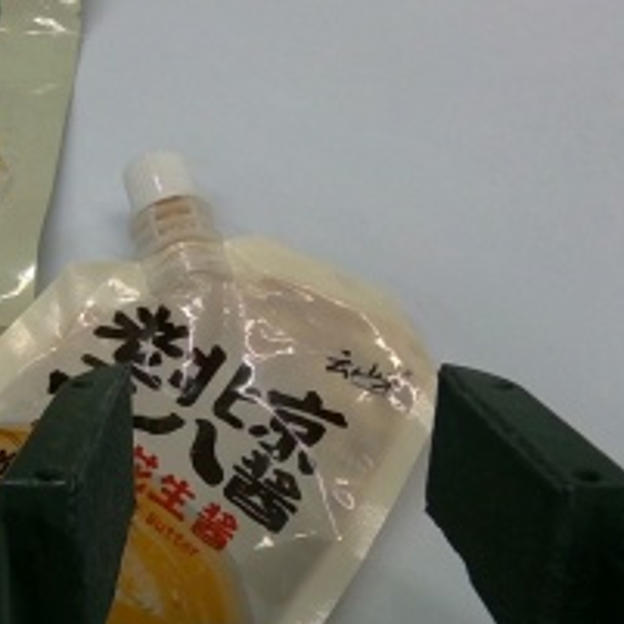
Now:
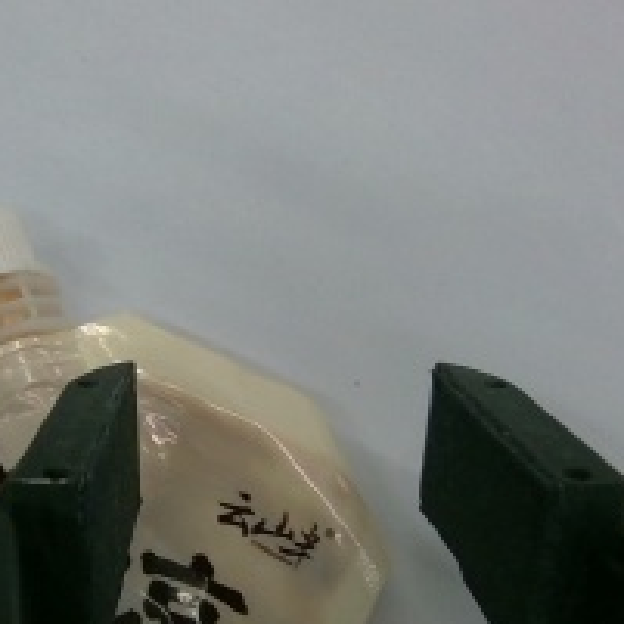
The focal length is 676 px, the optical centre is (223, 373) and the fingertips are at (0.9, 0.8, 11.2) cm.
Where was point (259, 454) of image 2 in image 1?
[357, 328]
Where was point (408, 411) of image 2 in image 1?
[463, 310]
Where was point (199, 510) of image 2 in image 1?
[312, 363]
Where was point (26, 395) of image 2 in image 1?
[189, 278]
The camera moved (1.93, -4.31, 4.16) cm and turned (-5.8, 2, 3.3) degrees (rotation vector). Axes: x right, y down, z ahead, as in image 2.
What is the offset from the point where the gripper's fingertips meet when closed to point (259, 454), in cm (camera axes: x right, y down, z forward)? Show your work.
Match in image 1: (357, 328)
Lens distortion: small
Without the rotation = (357, 328) rotated by (5.8, -2, -3.3) degrees = (329, 252)
Disparity in y = 252 − 454 = -202 px
Pixels from centre = 252 − 373 = -121 px
Depth = (focal length × move down − pixels from centre × move ahead) / disparity = (676 × (-4.31) − (-121) × 4.16) / (-202) = (-2913.56 − (-503.36)) / (-202) = -2410.2 / (-202) = 11.9 cm
Right of the camera = (x − centre x) × depth / focal length = (259 − 223) × 11.9 / 676 = 0.6 cm
Down from the camera = (y − centre y) × depth / focal length = (454 − 373) × 11.9 / 676 = 1.4 cm
From the fingertips = (right, down, depth) − fingertips = (0.6, 1.4, 11.9) − (0.9, 0.8, 11.2) = (-0.3, 0.6, 0.7) cm
Would closing now pinch that exact spot? yes
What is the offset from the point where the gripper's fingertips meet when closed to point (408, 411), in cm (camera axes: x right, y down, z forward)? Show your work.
Match in image 1: (463, 310)
Lens distortion: small
Without the rotation = (463, 310) rotated by (5.8, -2, -3.3) degrees = (434, 228)
Disparity in y = 228 − 411 = -183 px
Pixels from centre = 228 − 373 = -145 px
Depth = (focal length × move down − pixels from centre × move ahead) / disparity = (676 × (-4.31) − (-145) × 4.16) / (-183) = (-2913.56 − (-603.2)) / (-183) = -2310.36 / (-183) = 12.6 cm
Right of the camera = (x − centre x) × depth / focal length = (408 − 223) × 12.6 / 676 = 3.4 cm
Down from the camera = (y − centre y) × depth / focal length = (411 − 373) × 12.6 / 676 = 0.7 cm
From the fingertips = (right, down, depth) − fingertips = (3.4, 0.7, 12.6) − (0.9, 0.8, 11.2) = (2.5, -0.1, 1.4) cm
Would closing now pinch that exact spot? maybe
